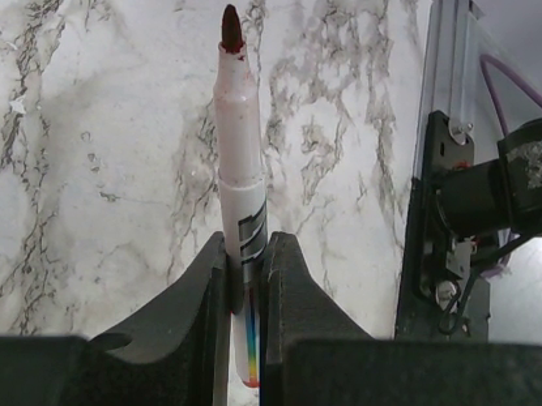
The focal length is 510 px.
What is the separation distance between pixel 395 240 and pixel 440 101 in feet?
0.626

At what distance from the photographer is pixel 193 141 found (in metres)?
0.329

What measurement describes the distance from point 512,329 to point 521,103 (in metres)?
0.313

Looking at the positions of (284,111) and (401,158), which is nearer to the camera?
(284,111)

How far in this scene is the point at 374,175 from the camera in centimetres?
43.8

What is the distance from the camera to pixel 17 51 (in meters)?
0.271

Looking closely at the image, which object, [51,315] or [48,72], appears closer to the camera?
[51,315]

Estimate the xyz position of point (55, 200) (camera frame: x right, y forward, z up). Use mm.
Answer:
(-112, 266, 2)

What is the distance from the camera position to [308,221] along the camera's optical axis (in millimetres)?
378

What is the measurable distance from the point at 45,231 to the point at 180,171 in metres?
0.089

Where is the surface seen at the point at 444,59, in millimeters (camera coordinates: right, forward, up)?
(196, 569, 162)

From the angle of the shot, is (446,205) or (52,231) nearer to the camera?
(52,231)

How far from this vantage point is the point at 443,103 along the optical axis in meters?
0.543

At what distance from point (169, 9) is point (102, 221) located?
0.155m

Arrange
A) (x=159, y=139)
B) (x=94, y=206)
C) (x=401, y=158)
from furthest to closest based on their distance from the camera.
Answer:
1. (x=401, y=158)
2. (x=159, y=139)
3. (x=94, y=206)

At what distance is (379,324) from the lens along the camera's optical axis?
399 millimetres

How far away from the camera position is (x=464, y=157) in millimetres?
526

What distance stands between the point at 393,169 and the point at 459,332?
0.513 feet

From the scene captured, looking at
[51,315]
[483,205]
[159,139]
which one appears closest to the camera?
[51,315]

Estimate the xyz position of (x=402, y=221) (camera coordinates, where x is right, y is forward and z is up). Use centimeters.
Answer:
(11.6, 44.9, -1.6)

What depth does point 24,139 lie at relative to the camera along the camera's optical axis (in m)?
0.263

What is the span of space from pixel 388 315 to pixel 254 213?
0.328 m

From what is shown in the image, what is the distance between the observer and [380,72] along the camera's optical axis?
0.483m
